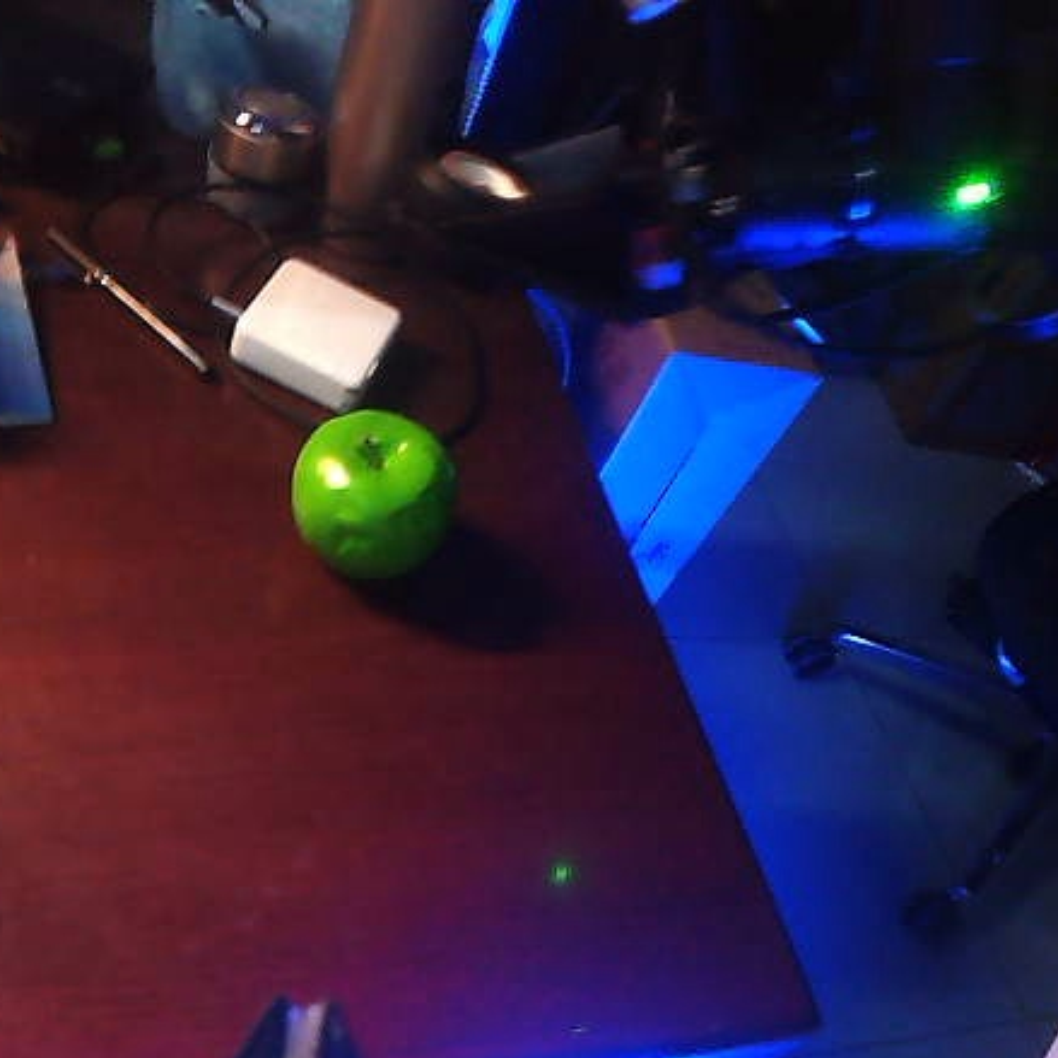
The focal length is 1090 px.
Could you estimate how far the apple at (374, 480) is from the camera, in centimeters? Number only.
51
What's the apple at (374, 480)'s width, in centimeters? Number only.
8
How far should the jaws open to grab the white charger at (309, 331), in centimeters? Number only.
8
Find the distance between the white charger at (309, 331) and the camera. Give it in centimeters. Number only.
62
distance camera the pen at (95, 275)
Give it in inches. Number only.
25
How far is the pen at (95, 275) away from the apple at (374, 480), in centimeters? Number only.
25
